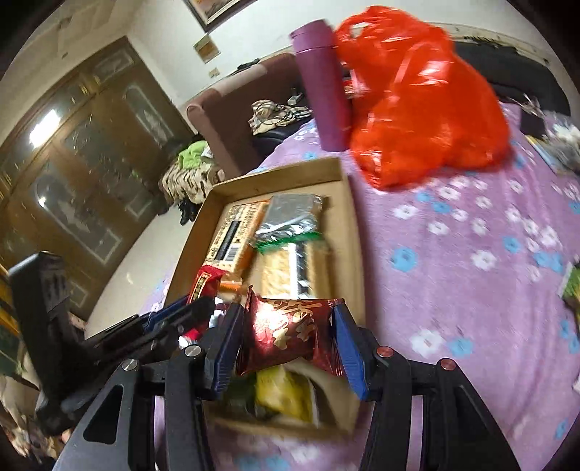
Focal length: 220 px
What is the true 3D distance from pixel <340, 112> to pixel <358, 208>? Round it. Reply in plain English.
roughly 17 cm
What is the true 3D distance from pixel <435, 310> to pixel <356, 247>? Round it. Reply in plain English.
roughly 9 cm
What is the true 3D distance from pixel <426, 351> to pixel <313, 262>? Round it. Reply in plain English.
roughly 12 cm
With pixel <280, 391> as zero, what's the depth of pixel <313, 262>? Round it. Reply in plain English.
Around 4 cm deeper.
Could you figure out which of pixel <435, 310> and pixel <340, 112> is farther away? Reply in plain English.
Pixel <340, 112> is further away.
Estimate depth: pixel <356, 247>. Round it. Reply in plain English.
That's 18 cm.
